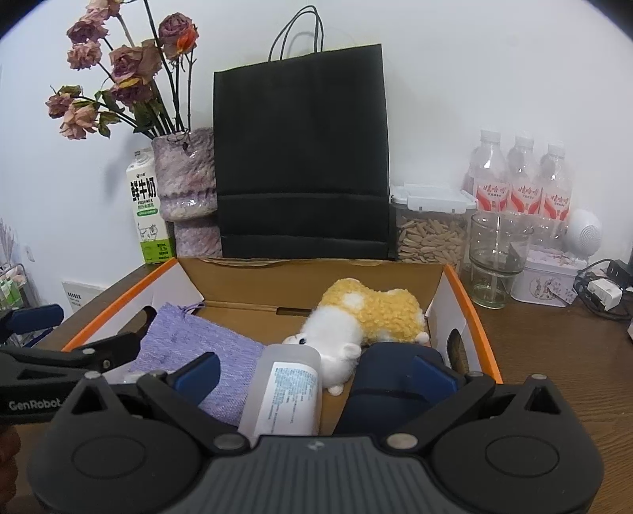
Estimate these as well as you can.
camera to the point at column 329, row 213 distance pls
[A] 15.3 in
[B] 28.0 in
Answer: A
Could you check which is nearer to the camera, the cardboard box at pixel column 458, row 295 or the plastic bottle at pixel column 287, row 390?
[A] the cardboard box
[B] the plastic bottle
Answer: B
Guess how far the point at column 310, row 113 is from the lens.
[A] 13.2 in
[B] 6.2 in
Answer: A
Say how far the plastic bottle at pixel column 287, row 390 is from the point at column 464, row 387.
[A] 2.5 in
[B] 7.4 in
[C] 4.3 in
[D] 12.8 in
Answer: C
